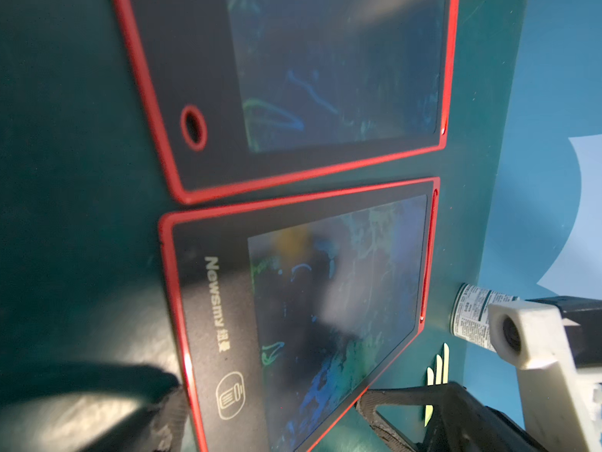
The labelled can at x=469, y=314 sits 0.298 m from the gripper's fingertips.
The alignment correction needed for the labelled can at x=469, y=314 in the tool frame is 0.192 m to the right and 0.134 m down.
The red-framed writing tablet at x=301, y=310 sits 0.040 m from the gripper's fingertips.
